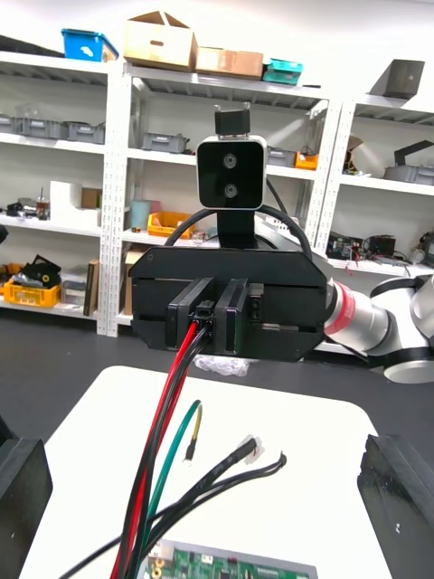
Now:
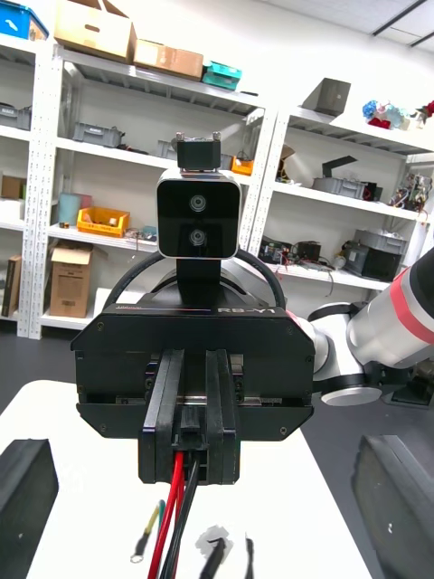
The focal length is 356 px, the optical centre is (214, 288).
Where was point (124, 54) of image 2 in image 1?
[186, 63]
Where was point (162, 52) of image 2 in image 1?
[222, 56]
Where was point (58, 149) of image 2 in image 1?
[129, 159]
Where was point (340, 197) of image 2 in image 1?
[415, 185]
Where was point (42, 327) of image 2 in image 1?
[119, 325]
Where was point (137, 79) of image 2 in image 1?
[200, 85]
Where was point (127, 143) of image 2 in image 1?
[191, 148]
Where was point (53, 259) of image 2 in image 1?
[127, 261]
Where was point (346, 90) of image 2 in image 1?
[419, 69]
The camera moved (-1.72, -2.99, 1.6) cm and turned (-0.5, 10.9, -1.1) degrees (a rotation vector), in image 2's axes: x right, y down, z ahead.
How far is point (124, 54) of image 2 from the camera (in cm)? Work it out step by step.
Match in image 1: (186, 63)
Lens distortion: small
Without the rotation = (186, 63) rotated by (0.5, -10.9, 1.1) degrees = (120, 50)
Parallax in x = 120 − 124 = -4 px, too small to triangulate
Estimated depth ≈ 197.6 cm
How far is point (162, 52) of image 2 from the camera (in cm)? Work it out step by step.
Match in image 1: (222, 56)
Lens distortion: small
Without the rotation = (222, 56) rotated by (0.5, -10.9, 1.1) degrees = (158, 48)
Parallax in x = 158 − 162 = -4 px, too small to triangulate
Estimated depth ≈ 203.6 cm
